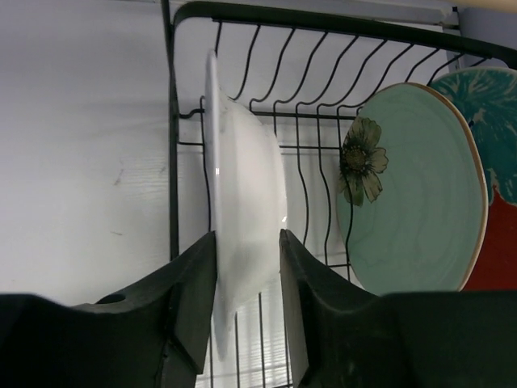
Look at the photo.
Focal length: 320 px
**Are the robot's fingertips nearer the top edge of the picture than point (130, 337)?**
Yes.

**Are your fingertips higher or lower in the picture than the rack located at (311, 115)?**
Lower.

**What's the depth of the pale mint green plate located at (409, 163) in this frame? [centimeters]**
26.5 cm.

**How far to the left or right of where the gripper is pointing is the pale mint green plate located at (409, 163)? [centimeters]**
Right by 13.1 cm.

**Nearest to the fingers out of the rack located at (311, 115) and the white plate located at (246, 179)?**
The white plate.

